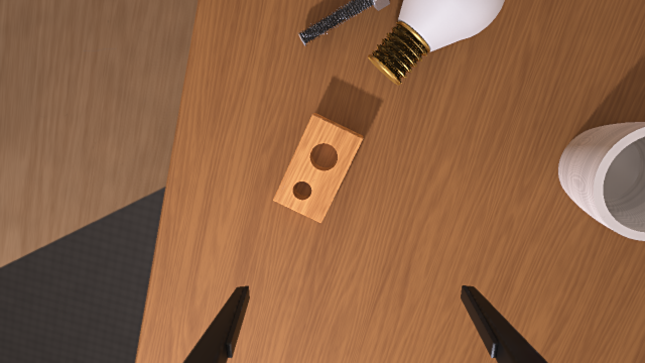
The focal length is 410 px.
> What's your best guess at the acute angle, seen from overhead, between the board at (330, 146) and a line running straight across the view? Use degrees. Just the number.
65
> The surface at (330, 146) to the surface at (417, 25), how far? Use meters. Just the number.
0.09
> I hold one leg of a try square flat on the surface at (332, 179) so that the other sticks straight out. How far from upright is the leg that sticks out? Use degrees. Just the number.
0
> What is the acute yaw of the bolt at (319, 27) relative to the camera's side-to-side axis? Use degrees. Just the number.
29
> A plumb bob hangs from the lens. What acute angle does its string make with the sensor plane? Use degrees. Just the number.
77
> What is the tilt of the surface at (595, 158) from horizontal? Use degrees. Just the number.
89
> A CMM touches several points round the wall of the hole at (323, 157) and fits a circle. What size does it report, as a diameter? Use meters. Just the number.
0.02
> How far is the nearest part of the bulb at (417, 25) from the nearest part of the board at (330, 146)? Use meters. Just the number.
0.04
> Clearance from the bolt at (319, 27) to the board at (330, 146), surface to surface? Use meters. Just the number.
0.04
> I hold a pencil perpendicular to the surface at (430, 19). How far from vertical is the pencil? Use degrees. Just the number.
27
